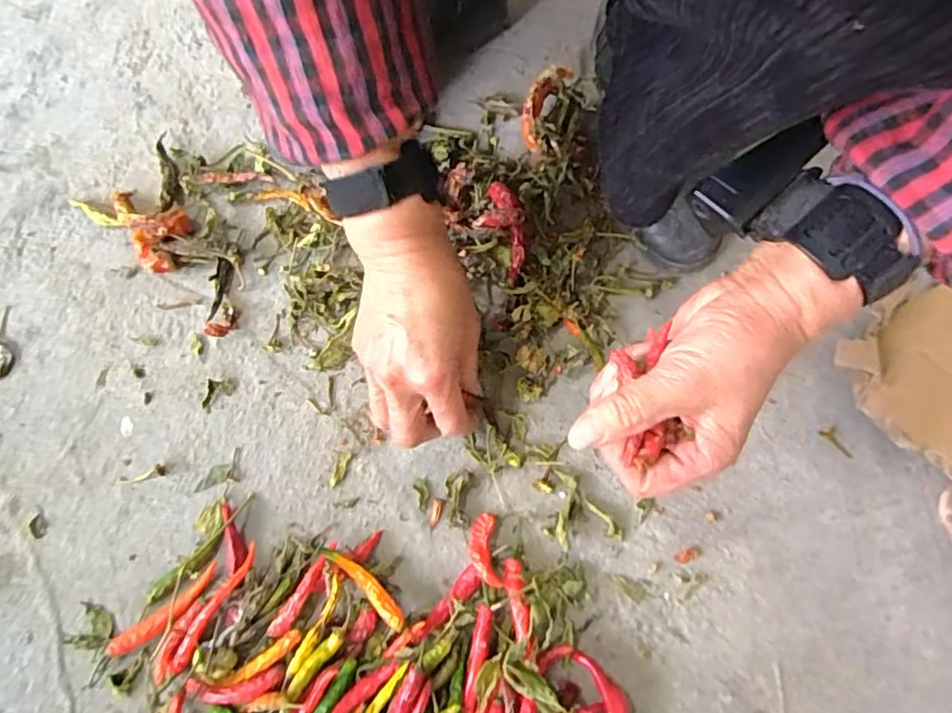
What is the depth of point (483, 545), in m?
0.388
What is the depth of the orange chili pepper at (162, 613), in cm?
38.7
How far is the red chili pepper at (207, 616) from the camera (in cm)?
38.4
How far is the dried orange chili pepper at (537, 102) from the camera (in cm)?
49.5
